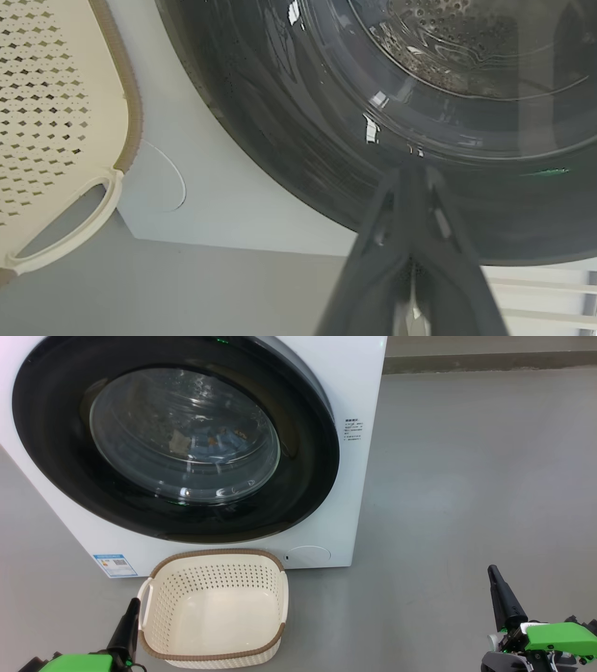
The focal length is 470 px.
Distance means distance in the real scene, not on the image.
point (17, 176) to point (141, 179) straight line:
0.110 m
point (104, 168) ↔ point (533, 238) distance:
0.374 m
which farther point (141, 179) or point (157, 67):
point (141, 179)
